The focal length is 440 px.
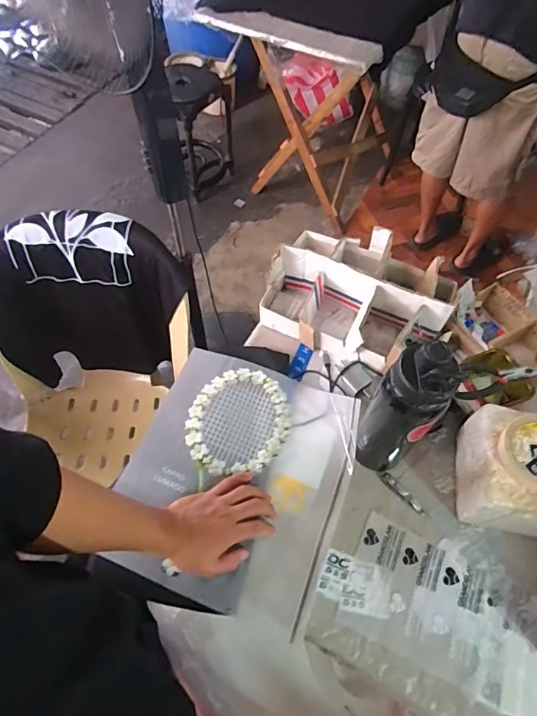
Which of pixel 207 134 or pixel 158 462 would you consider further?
pixel 207 134

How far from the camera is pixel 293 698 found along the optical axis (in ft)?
2.369

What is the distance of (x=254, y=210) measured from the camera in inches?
81.29

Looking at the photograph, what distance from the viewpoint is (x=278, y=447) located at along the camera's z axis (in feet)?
2.206

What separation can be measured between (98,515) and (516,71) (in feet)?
4.567

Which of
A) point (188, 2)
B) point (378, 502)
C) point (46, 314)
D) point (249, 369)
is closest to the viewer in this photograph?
point (378, 502)

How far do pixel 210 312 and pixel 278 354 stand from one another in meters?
1.015

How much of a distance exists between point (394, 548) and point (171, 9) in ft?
8.692

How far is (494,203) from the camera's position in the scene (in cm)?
156.1

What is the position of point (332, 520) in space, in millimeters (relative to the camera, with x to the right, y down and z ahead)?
(92, 231, 628)

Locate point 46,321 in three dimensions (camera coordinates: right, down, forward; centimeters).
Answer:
(-49.4, -8.1, 98.3)

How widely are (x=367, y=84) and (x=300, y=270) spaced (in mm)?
1616

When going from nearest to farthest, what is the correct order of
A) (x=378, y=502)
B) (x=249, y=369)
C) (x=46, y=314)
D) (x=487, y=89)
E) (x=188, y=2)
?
1. (x=378, y=502)
2. (x=249, y=369)
3. (x=46, y=314)
4. (x=487, y=89)
5. (x=188, y=2)

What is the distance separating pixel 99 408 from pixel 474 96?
1.309 meters

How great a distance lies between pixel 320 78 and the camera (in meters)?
2.268

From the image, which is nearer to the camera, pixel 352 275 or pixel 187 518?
pixel 187 518

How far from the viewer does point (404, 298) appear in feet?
2.330

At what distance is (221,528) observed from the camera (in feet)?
1.891

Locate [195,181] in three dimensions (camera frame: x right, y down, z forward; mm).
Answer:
(-340, -822, 2050)

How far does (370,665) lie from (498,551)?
0.762 ft

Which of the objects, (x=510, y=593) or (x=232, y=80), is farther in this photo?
(x=232, y=80)

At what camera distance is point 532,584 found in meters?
0.584

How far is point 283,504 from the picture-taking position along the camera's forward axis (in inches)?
25.13
